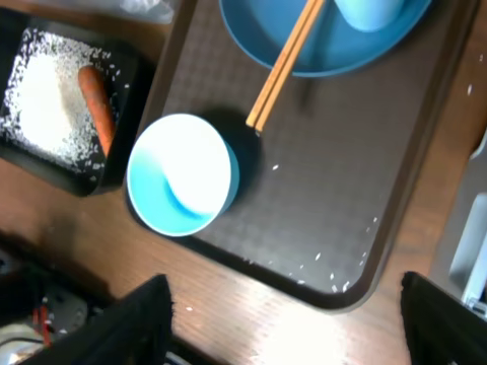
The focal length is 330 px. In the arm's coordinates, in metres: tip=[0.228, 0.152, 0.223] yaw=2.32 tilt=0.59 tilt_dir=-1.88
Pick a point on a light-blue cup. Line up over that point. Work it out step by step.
Light-blue cup: pixel (184, 166)
Going straight down, the gripper lands at: (355, 235)
Gap right in the picture ≈ -0.189 m
Gap up in the picture ≈ 0.071 m
Picture right, in the arm's axes = (cos(yaw), sin(yaw)) = (cos(2.32), sin(2.32)) = (-0.681, 0.732)
Picture up, in the arm's axes = (-sin(yaw), cos(yaw)) = (-0.732, -0.681)
Move = gap right × picture right + gap up × picture up = -0.189 × (-0.681, 0.732) + 0.071 × (-0.732, -0.681) = (0.077, -0.187) m
Goal = tip + move = (0.228, 0.152) + (0.077, -0.187) = (0.305, -0.035) m
Distance to move = √(0.077² + (-0.187)²) = 0.202 m
Already lined up (within 0.02 m)? 0.202 ≥ 0.02, so no
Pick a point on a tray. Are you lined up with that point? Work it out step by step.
Tray: pixel (303, 234)
Going straight down, the gripper lands at: (355, 235)
Gap right in the picture ≈ -0.051 m
Gap up in the picture ≈ 0.000 m
Picture right, in the arm's axes = (cos(yaw), sin(yaw)) = (cos(2.32), sin(2.32)) = (-0.681, 0.732)
Picture up, in the arm's axes = (-sin(yaw), cos(yaw)) = (-0.732, -0.681)
Move = gap right × picture right + gap up × picture up = -0.051 × (-0.681, 0.732) + 0.000 × (-0.732, -0.681) = (0.035, -0.037) m
Goal = tip + move = (0.228, 0.152) + (0.035, -0.037) = (0.263, 0.115) m
Distance to move = √(0.035² + (-0.037)²) = 0.051 m
Lined up (within 0.02 m)? 0.051 ≥ 0.02, so no
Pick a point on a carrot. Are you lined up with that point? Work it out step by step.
Carrot: pixel (91, 81)
Going straight down, the gripper lands at: (355, 235)
Gap right in the picture ≈ -0.306 m
Gap up in the picture ≈ 0.176 m
Picture right, in the arm's axes = (cos(yaw), sin(yaw)) = (cos(2.32), sin(2.32)) = (-0.681, 0.732)
Picture up, in the arm's axes = (-sin(yaw), cos(yaw)) = (-0.732, -0.681)
Move = gap right × picture right + gap up × picture up = -0.306 × (-0.681, 0.732) + 0.176 × (-0.732, -0.681) = (0.080, -0.344) m
Goal = tip + move = (0.228, 0.152) + (0.080, -0.344) = (0.308, -0.192) m
Distance to move = √(0.080² + (-0.344)²) = 0.353 m
Lined up (within 0.02 m)? 0.353 ≥ 0.02, so no
